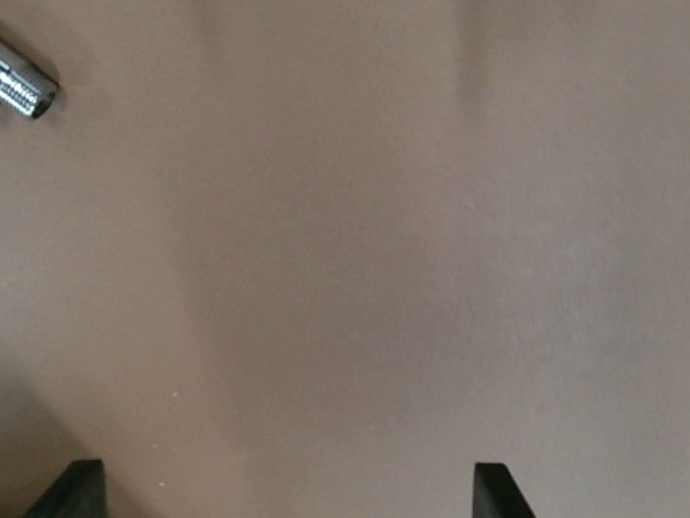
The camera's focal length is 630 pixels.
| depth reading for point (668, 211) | 23.3 cm. |
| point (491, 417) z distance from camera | 30.3 cm. |
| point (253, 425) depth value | 34.6 cm. |
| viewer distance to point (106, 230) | 29.9 cm. |
